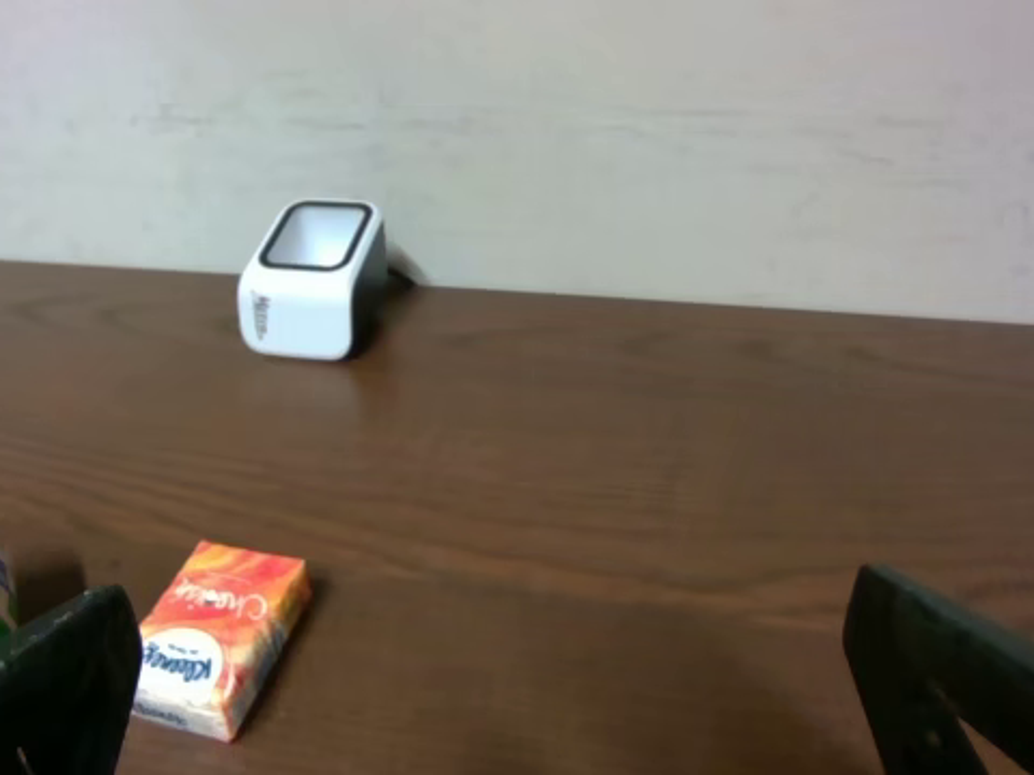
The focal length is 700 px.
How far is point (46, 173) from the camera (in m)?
0.665
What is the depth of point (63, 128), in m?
0.638
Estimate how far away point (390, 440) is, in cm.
42.9
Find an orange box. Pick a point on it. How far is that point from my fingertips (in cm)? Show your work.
Where the fingertips would meet: pixel (478, 641), depth ~ 9.5 cm
Orange box: pixel (216, 625), depth ~ 27.1 cm
Forward = object depth - fingertip depth = 27.1 - 9.5 = 17.6 cm
Right of the fingertips ~ -10.3 cm
Down from the fingertips ~ 5.9 cm
Straight-line distance = sqrt(forward**2 + right**2 + down**2) = sqrt(17.6**2 + (-10.3)**2 + 5.9**2) = 21.2 cm
